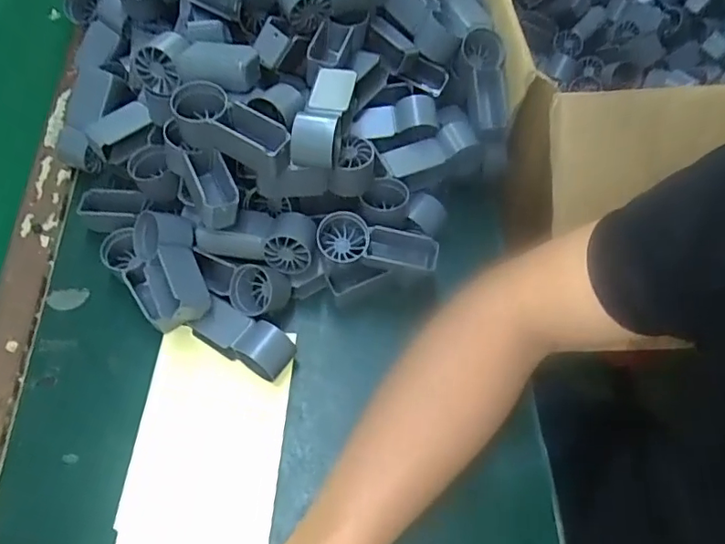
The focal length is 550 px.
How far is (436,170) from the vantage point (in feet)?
1.552

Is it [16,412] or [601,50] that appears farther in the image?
[601,50]

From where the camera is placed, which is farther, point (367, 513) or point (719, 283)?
point (367, 513)

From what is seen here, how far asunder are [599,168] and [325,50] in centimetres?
25.2

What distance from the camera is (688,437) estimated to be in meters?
0.339

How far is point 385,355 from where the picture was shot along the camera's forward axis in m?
0.487

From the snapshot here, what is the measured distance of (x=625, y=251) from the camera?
0.323 metres

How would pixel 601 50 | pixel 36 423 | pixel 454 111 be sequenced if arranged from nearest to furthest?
1. pixel 36 423
2. pixel 454 111
3. pixel 601 50

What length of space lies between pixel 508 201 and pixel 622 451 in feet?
0.883

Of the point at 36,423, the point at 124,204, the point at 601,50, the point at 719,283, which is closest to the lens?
the point at 719,283

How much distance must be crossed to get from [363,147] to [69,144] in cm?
28.8

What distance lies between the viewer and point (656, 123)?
0.435 m

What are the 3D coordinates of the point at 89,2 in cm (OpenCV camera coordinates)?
(-28.3, -28.0, 57.2)

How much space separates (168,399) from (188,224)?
14.0 centimetres

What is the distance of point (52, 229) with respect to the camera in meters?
0.500

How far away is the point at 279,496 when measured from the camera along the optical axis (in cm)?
39.0

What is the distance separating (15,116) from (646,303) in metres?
0.870

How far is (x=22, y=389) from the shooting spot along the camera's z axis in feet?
1.413

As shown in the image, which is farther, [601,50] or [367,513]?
[601,50]

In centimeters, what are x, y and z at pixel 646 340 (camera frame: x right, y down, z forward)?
(17.2, 4.1, 33.4)

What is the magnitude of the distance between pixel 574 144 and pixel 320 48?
0.754 ft

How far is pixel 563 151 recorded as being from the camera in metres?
0.436

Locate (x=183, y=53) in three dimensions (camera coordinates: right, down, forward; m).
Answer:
(-0.139, -0.171, 0.431)
